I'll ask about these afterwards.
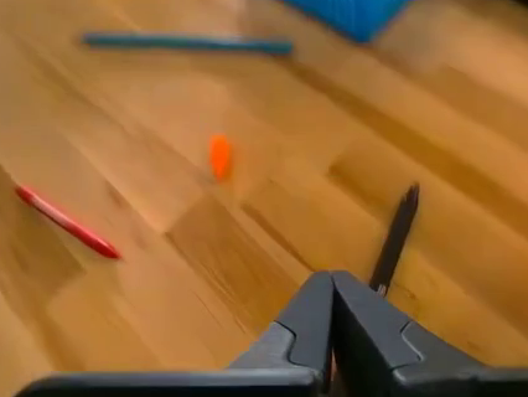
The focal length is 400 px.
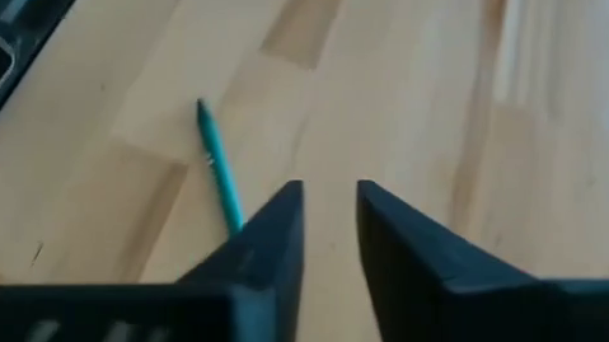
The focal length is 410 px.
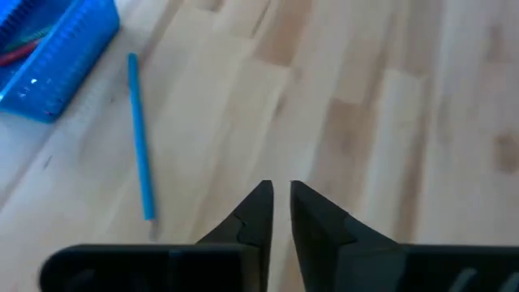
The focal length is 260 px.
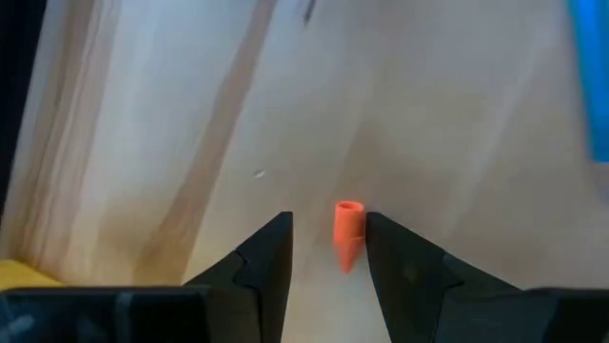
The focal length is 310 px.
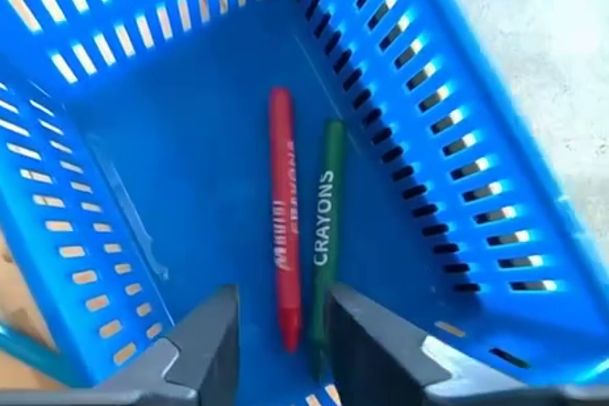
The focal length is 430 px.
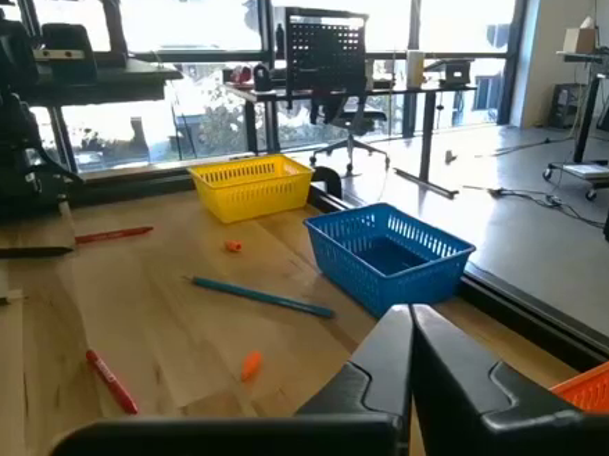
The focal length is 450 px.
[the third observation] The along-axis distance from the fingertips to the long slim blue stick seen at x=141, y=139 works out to twelve centimetres.
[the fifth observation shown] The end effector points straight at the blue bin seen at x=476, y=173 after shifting five centimetres to the right and three centimetres up.
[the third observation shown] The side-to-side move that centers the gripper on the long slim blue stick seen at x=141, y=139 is eleven centimetres to the left.
